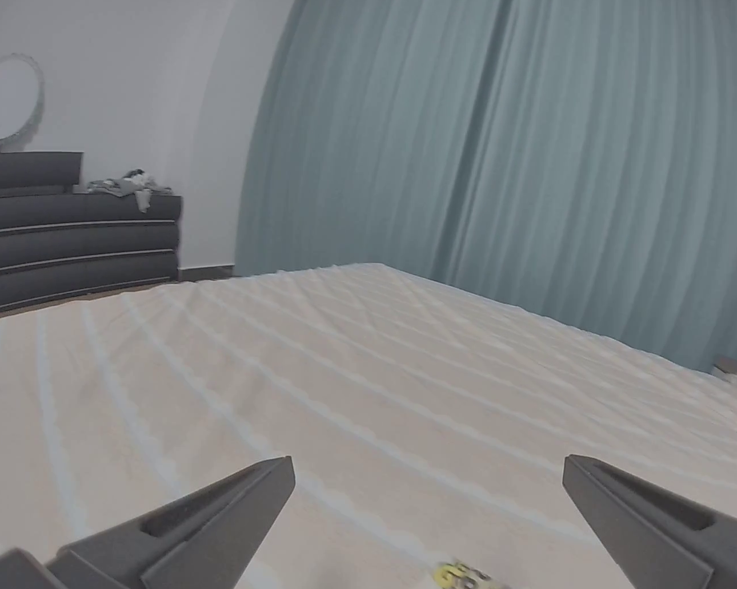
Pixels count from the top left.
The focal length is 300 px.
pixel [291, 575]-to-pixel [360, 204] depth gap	1.398 m
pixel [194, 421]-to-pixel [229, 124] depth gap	1.549 m
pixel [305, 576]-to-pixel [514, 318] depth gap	0.646 m
